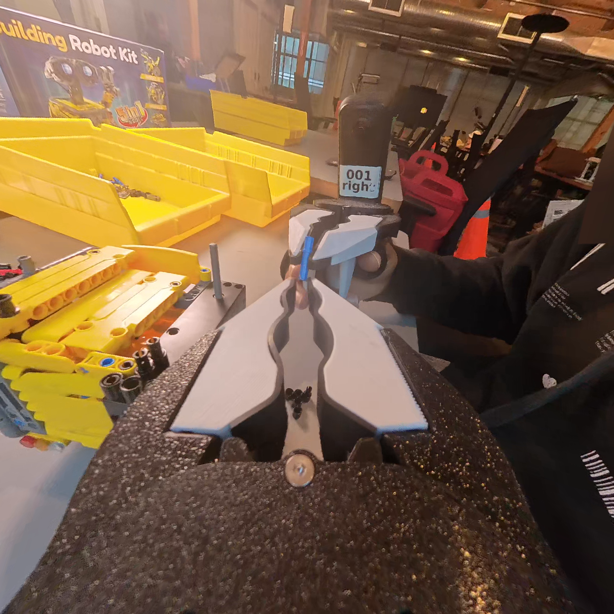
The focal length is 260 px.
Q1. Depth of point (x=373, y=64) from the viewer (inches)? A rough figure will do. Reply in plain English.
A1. From where the picture was taken, point (x=373, y=64) is about 190 inches away.

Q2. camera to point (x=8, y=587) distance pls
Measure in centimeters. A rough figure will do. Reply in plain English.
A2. The estimated depth of point (x=8, y=587) from the camera is 12 centimeters.

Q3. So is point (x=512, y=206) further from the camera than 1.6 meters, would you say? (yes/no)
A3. Yes

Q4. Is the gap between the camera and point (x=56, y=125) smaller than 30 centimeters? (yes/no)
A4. No

